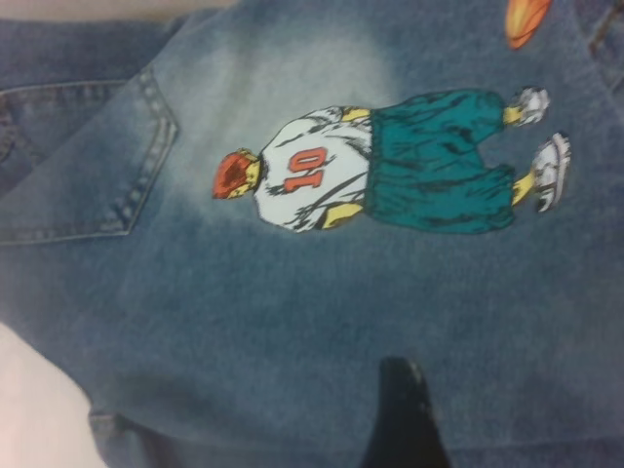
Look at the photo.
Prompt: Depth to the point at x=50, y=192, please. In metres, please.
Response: 0.193 metres.

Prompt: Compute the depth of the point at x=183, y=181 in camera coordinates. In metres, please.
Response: 0.186 metres.

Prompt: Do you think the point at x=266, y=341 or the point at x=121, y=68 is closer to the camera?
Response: The point at x=266, y=341.

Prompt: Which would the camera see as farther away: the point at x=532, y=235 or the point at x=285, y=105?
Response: The point at x=285, y=105.

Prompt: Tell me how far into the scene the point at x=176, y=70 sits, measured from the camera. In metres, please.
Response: 0.191 metres.

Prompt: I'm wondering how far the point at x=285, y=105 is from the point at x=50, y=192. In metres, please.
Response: 0.081 metres.

